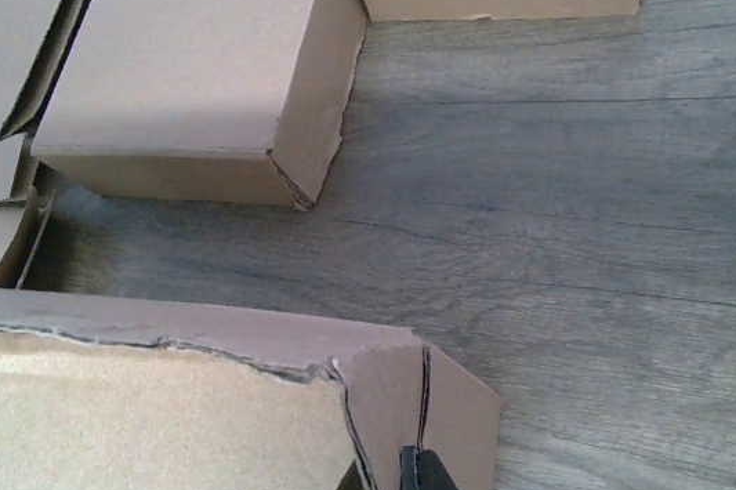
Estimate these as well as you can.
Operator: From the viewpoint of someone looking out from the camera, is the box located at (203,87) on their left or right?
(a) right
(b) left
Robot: (b)
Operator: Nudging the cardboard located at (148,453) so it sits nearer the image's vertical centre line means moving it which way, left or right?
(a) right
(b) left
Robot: (a)
